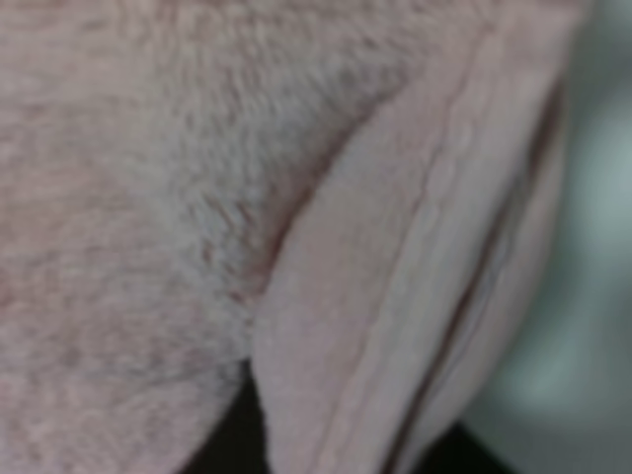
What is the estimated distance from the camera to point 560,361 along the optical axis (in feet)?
0.34

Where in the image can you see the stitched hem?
(415,286)

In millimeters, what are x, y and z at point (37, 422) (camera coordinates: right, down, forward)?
(-42, 27, 91)

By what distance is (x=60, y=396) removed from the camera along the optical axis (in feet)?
0.31

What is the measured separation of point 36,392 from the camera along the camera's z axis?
0.300 ft

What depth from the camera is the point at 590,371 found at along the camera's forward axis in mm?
102

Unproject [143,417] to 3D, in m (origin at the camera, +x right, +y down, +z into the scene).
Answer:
(-0.027, 0.028, 0.096)

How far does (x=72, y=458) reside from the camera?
94mm

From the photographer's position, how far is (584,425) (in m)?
0.10

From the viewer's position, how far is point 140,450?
0.10 meters

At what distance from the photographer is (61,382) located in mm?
92

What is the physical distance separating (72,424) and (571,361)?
0.280 ft
